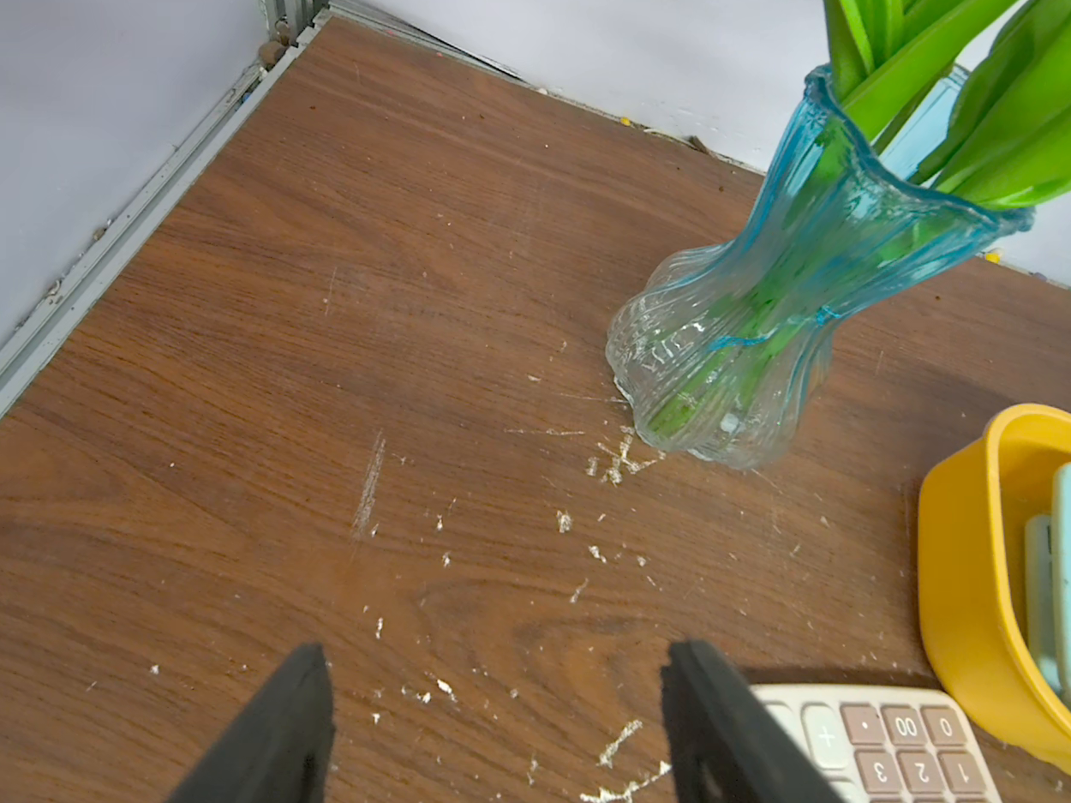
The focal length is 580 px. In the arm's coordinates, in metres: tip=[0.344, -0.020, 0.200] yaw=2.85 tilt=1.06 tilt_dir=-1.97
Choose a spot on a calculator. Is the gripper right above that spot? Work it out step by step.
Calculator: at (894, 750)
Where the gripper would land: (410, 719)
Error right in the picture ~ 0.220 m
Error up in the picture ~ -0.012 m
Picture right, in the arm's axes = (cos(yaw), sin(yaw)) = (cos(2.85), sin(2.85)) = (-0.958, 0.287)
Picture up, in the arm's axes = (-sin(yaw), cos(yaw)) = (-0.287, -0.958)
Move = error right * picture right + error up * picture up = 0.220 * (-0.958, 0.287) + (-0.012) * (-0.287, -0.958) = (-0.207, 0.075) m
Target = tip + move = (0.344, -0.020) + (-0.207, 0.075) = (0.137, 0.055) m
Distance to move = sqrt((-0.207)**2 + 0.075**2) = 0.220 m
Lined up (within 0.02 m)? 0.220 >= 0.02, so no
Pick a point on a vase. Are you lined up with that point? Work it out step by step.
Vase: at (717, 343)
Where the gripper would land: (410, 719)
Error right in the picture ~ 0.131 m
Error up in the picture ~ 0.142 m
Picture right, in the arm's axes = (cos(yaw), sin(yaw)) = (cos(2.85), sin(2.85)) = (-0.958, 0.287)
Picture up, in the arm's axes = (-sin(yaw), cos(yaw)) = (-0.287, -0.958)
Move = error right * picture right + error up * picture up = 0.131 * (-0.958, 0.287) + 0.142 * (-0.287, -0.958) = (-0.166, -0.098) m
Target = tip + move = (0.344, -0.020) + (-0.166, -0.098) = (0.178, -0.118) m
Distance to move = sqrt((-0.166)**2 + (-0.098)**2) = 0.193 m
Lined up (within 0.02 m)? 0.193 >= 0.02, so no
